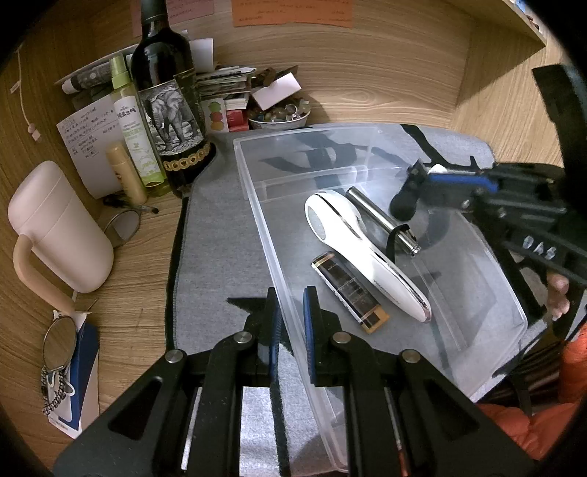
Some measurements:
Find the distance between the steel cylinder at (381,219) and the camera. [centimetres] 22.3 centimetres
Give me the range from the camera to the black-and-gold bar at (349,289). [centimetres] 17.6 centimetres
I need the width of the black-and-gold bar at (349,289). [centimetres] 2.2 centimetres
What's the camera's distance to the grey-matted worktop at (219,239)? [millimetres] 223 millimetres
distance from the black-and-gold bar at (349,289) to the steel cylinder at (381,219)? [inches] 3.5 inches
